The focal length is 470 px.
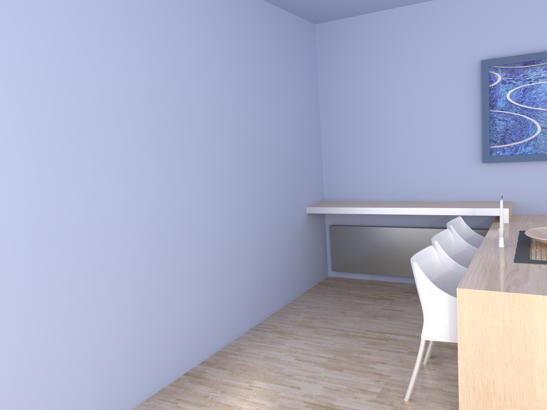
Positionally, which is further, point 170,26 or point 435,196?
point 435,196

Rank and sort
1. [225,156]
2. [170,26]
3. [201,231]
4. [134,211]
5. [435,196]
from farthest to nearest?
[435,196], [225,156], [201,231], [170,26], [134,211]

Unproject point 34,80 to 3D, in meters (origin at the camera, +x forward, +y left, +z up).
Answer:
(2.22, 1.12, 0.58)

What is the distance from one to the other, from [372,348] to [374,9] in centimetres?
311

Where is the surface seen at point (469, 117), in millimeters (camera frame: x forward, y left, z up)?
(4323, -1787, 802)

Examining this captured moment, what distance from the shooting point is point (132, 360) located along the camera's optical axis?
2755 mm

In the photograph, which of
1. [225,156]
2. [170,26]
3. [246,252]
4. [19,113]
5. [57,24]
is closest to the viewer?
[19,113]

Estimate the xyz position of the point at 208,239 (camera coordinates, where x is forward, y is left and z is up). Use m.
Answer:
(3.37, 0.47, -0.24)

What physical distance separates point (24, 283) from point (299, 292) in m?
2.87

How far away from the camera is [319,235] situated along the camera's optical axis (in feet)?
16.5

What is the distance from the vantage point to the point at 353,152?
491cm

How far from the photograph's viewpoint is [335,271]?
5114 mm

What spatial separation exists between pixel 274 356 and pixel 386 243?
1.97 meters

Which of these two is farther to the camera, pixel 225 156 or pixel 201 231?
pixel 225 156

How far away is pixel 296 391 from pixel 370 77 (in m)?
3.15

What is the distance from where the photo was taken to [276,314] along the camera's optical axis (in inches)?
164

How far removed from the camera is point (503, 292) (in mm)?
2204

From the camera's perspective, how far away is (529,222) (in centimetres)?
382

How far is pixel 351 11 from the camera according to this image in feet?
14.9

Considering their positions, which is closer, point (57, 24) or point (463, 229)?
point (57, 24)

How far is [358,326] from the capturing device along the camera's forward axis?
376 cm

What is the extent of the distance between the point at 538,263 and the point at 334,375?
1373mm

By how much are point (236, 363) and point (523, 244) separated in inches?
81.2
